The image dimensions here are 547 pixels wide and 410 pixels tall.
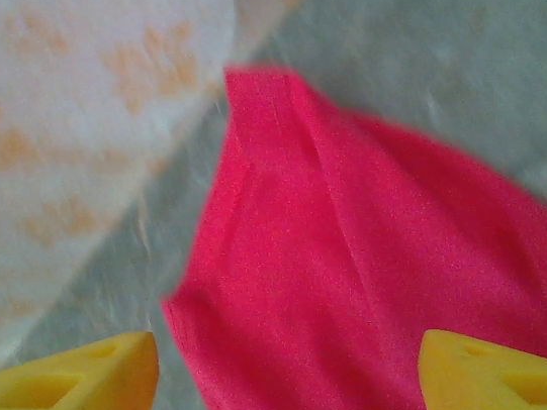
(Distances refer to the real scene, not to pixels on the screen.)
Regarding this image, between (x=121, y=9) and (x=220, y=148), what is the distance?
84mm

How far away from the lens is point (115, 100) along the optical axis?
20.7 cm

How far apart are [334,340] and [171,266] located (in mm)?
126

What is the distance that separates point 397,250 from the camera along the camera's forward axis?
145 millimetres

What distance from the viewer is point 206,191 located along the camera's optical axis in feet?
0.76

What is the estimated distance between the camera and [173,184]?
0.25 metres

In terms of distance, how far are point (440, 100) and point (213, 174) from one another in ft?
0.42

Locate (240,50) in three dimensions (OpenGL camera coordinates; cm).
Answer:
(-1.8, 8.2, -20.8)

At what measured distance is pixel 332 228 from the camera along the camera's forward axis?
0.17 meters

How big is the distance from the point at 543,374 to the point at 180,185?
0.693 ft

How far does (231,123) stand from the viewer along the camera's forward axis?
21.7 cm

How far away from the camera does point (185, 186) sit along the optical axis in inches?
9.60

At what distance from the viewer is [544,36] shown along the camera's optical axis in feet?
0.41

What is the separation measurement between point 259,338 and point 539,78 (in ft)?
0.52

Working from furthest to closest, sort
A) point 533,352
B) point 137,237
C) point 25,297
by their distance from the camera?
point 25,297
point 137,237
point 533,352

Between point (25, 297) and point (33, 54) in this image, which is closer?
point (33, 54)

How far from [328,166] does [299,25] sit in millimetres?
77

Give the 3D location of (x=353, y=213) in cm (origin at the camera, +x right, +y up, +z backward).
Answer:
(3.1, -0.3, -15.2)

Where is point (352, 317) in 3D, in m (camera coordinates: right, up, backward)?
(0.033, -0.047, -0.163)

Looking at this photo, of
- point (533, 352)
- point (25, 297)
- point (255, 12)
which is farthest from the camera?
point (25, 297)

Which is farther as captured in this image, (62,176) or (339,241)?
(62,176)

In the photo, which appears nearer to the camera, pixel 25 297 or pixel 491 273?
pixel 491 273

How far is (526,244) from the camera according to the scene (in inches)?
4.79
